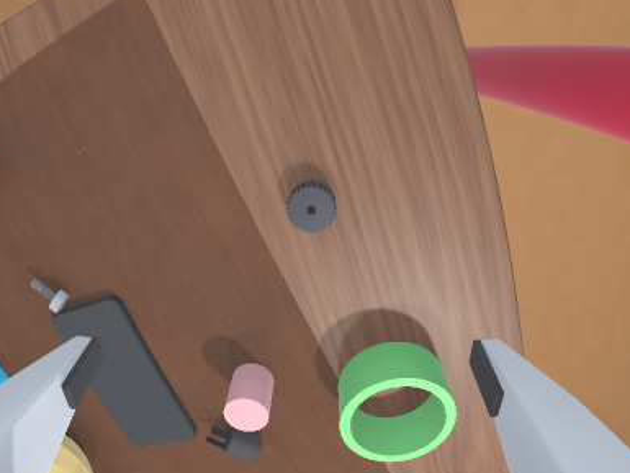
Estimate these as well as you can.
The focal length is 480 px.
**Is it more than 90 cm from the camera to the charger located at (x=238, y=442)? (yes/no)**
no

**what depth is point (x=81, y=54) at
I need it in centimetres.**
Around 29.8 cm.

**Depth reading at the gear located at (x=311, y=197) (centimetres)?**
31.8 cm or so.

**State how much farther from the camera point (x=467, y=45) is than the phone located at (x=128, y=373). I need it in centimetres.**
Around 73.3 cm deeper.

**Figure out whether point (x=56, y=89) or the bolt located at (x=49, y=295) is nearer the camera.**
Point (x=56, y=89) is in front.

**Give an estimate of the distance between the charger located at (x=238, y=442) and the phone located at (x=128, y=373). I need it in centimetres.**
About 11.4 cm, straight-line.

**Which of these two is further from the camera: point (x=575, y=385), the cylinder located at (x=249, y=398)?**
Looks like point (x=575, y=385).

**closer to camera: point (x=560, y=262) or point (x=272, y=277)?**
Point (x=272, y=277).

